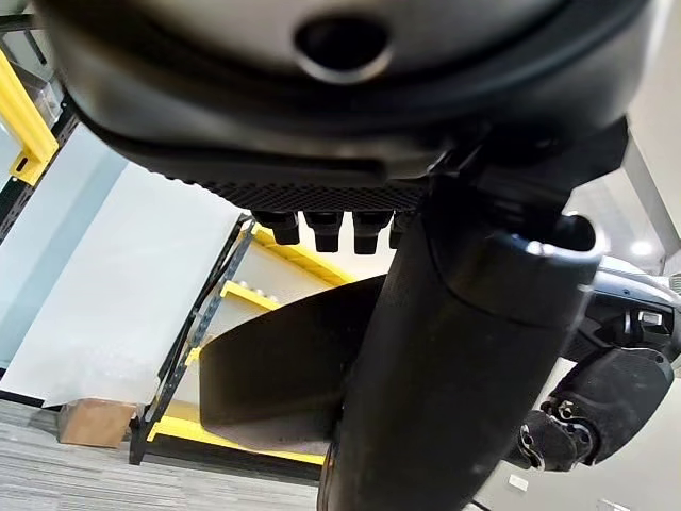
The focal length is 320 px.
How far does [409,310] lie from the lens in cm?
7.1

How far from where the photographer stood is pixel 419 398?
7.5 centimetres

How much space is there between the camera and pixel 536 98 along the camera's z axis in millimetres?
49

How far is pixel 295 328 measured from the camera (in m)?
0.115

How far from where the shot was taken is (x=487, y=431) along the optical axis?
7.5cm

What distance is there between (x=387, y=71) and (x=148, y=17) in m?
0.033

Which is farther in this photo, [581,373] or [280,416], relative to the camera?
[581,373]

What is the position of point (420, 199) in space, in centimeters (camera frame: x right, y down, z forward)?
(1.5, -1.6, 7.3)

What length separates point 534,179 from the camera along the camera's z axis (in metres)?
0.060

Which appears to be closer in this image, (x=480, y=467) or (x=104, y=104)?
(x=104, y=104)

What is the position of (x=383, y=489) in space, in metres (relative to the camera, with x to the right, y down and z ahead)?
(0.008, 0.060, 0.089)

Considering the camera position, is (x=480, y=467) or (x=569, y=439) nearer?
(x=480, y=467)

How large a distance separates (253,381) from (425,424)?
6.3 centimetres

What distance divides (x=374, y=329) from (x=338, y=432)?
0.133 feet

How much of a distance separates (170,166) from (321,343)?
0.228ft

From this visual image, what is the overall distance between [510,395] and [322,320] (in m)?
0.062

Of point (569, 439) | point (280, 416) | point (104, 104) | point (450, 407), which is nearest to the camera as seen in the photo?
point (104, 104)

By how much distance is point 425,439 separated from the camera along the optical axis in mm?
79

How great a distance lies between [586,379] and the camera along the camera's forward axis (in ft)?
0.627

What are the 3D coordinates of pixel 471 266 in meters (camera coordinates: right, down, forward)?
(0.023, 0.000, 0.062)

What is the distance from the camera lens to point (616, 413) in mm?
186

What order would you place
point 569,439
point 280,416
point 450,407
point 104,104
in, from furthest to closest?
point 569,439
point 280,416
point 450,407
point 104,104

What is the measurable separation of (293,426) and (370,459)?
0.034 meters
